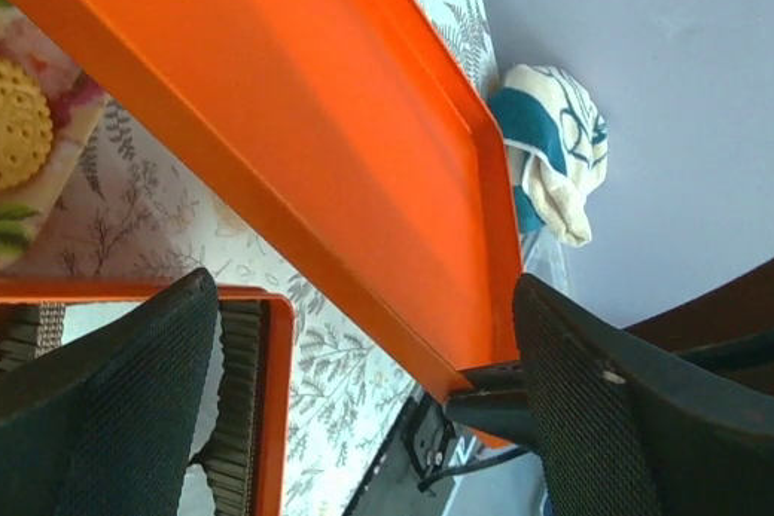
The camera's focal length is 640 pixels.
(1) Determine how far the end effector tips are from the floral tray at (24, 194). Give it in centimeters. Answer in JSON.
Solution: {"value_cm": 15.6}
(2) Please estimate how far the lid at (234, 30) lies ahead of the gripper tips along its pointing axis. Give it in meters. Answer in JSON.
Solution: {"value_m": 0.089}
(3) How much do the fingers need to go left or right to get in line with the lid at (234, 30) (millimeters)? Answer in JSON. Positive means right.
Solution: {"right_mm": -43}
